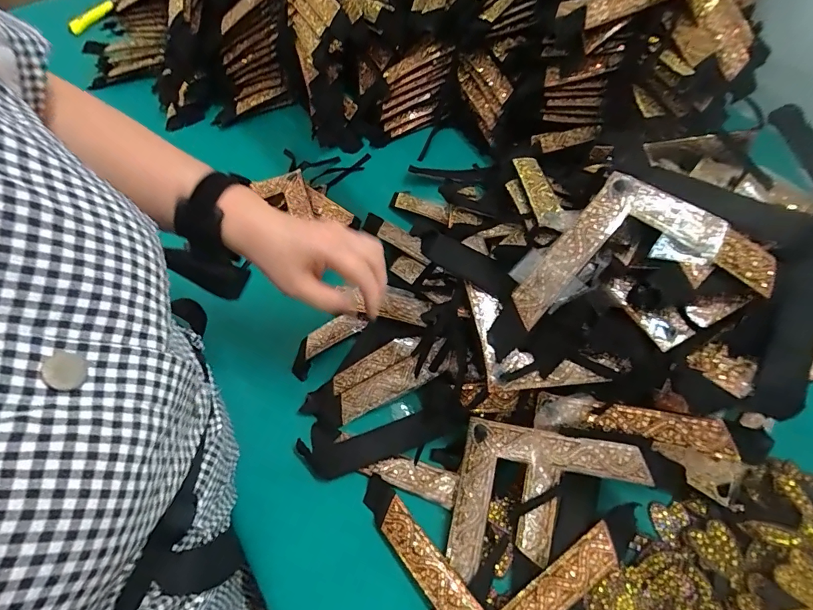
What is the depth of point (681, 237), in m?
0.343
